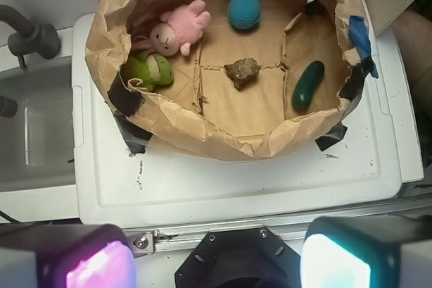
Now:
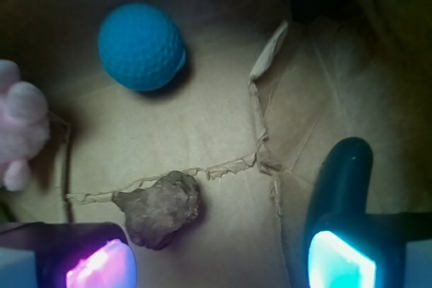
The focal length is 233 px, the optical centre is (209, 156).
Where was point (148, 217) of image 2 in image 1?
[244, 68]
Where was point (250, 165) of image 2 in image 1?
[277, 66]
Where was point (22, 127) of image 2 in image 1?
[199, 28]
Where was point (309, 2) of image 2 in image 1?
[312, 7]
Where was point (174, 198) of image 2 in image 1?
[253, 63]
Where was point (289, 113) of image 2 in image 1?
[296, 50]
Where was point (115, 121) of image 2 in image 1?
[223, 39]
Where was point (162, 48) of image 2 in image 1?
[254, 12]
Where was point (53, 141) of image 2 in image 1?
[196, 42]
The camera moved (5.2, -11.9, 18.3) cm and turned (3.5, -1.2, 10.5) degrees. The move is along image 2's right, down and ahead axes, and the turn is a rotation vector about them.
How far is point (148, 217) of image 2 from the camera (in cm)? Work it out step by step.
In image 1: (244, 68)
Lens distortion: small
Without the rotation = (244, 68) rotated by (-3.5, 1.2, -10.5) degrees = (233, 78)
Disparity in y = 78 - 217 = -139 px
Pixels from centre = 78 - 156 = -78 px
Depth = (focal length × move down - pixels from centre × move ahead) / disparity = (233 × (-11.9) - (-78) × 18.3) / (-139) = (-2772.7 - (-1427.4)) / (-139) = -1345.3 / (-139) = 9.7 cm
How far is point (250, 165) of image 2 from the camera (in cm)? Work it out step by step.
In image 1: (277, 66)
Lens distortion: small
Without the rotation = (277, 66) rotated by (-3.5, 1.2, -10.5) degrees = (265, 70)
Disparity in y = 70 - 165 = -95 px
Pixels from centre = 70 - 156 = -86 px
Depth = (focal length × move down - pixels from centre × move ahead) / disparity = (233 × (-11.9) - (-86) × 18.3) / (-95) = (-2772.7 - (-1573.8)) / (-95) = -1198.9 / (-95) = 12.6 cm
